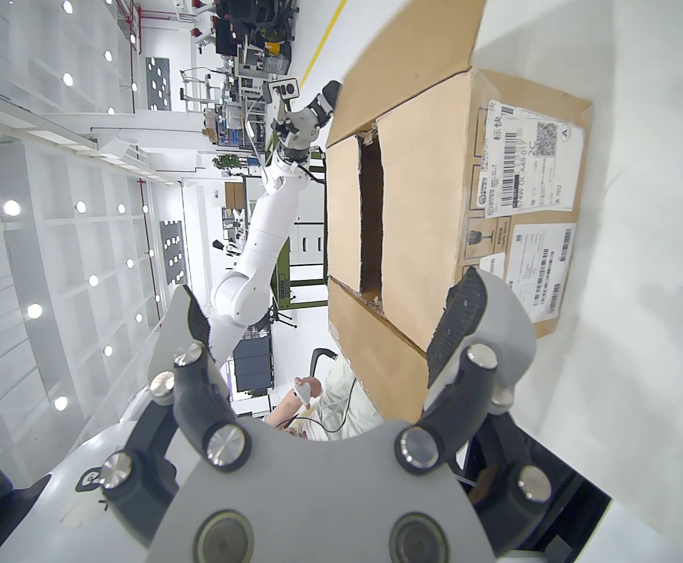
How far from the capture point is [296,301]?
1.13 m

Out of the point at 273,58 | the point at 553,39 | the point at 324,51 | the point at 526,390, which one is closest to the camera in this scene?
the point at 553,39

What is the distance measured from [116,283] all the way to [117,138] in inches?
114.48

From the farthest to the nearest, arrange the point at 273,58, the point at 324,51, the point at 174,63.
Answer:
the point at 174,63 → the point at 273,58 → the point at 324,51

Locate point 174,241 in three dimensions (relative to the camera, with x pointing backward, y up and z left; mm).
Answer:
(-6374, 742, 3991)

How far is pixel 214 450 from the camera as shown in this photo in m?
0.05

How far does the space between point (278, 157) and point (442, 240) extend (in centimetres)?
42.0

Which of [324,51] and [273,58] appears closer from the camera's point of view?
[324,51]

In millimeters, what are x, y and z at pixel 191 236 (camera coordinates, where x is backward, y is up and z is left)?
(-6279, 848, 3494)

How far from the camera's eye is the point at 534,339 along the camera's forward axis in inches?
2.92

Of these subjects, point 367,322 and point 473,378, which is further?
point 367,322

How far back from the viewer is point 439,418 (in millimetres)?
60

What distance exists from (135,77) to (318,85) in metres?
5.54

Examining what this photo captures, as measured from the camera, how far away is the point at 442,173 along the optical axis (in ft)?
0.64

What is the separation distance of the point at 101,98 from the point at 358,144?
22.868 feet

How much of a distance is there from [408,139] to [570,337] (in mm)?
267

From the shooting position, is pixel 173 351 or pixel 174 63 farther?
pixel 174 63

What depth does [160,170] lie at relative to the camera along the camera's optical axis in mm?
6078

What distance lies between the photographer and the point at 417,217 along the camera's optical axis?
232 millimetres

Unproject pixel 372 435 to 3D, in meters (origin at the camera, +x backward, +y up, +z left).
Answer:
(-0.058, -0.039, -0.010)

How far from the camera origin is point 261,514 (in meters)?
0.04

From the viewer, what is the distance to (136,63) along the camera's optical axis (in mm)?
5191

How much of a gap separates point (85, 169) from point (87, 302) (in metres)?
2.58
